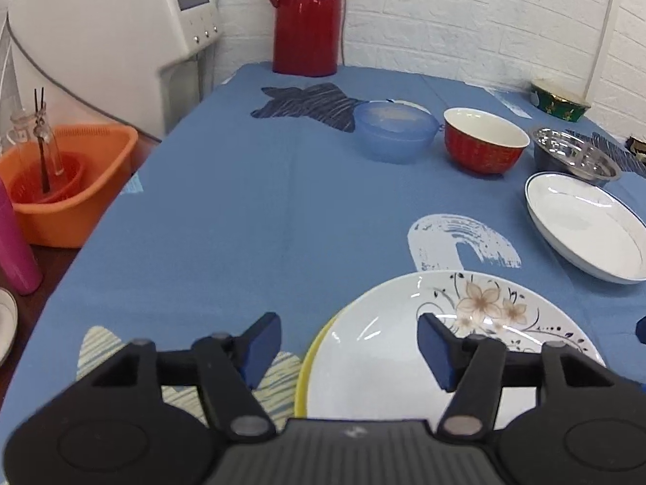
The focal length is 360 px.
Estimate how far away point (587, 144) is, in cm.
43.9
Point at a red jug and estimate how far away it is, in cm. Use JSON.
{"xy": [307, 4], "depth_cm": 59.0}
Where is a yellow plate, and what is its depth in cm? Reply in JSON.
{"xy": [316, 344], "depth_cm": 18.2}
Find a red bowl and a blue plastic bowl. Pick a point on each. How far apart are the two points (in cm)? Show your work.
Red bowl: pixel (483, 142), depth ≈ 36.5 cm
Blue plastic bowl: pixel (394, 133), depth ≈ 37.2 cm
Gap in the image plane ≈ 9.6 cm
Depth gap = 37.2 - 36.5 = 0.7 cm
Straight-line distance = √(gap in the image plane² + depth gap²) = √(9.6² + 0.7²) = 9.6 cm
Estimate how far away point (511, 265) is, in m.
0.295
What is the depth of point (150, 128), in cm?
59.8
